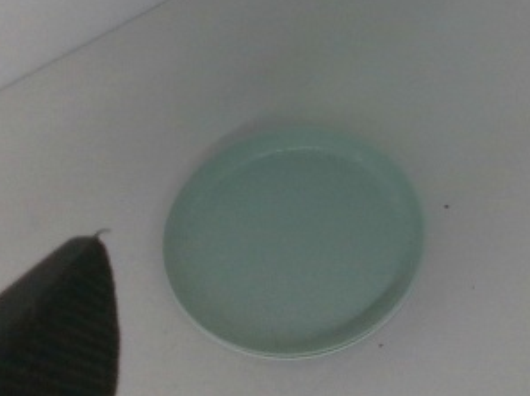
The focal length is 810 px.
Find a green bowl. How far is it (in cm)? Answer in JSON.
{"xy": [295, 227], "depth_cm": 62.2}
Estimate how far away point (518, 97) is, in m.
0.698
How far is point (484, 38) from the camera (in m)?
0.748
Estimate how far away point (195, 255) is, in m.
0.605
